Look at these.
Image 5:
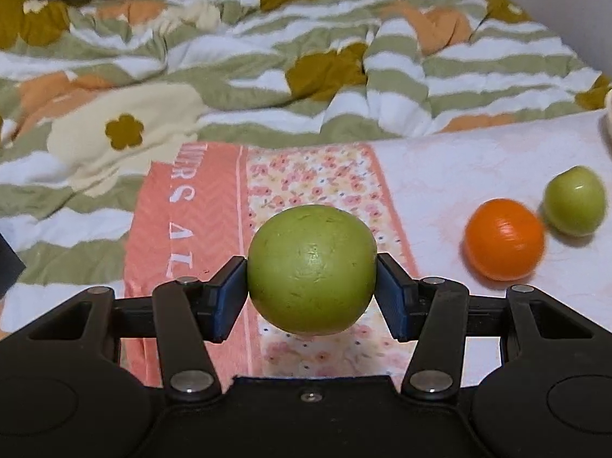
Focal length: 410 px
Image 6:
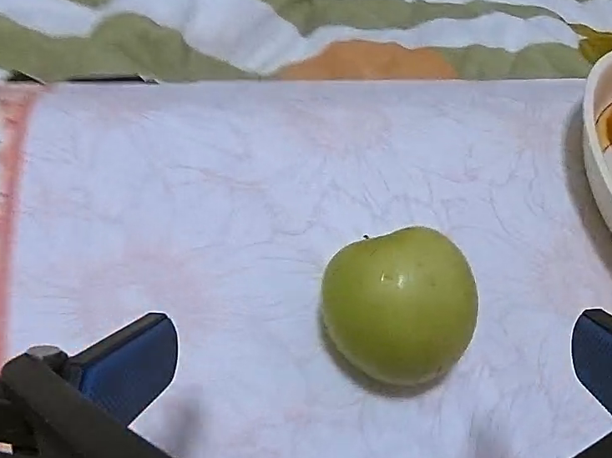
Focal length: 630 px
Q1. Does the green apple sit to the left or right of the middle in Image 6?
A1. right

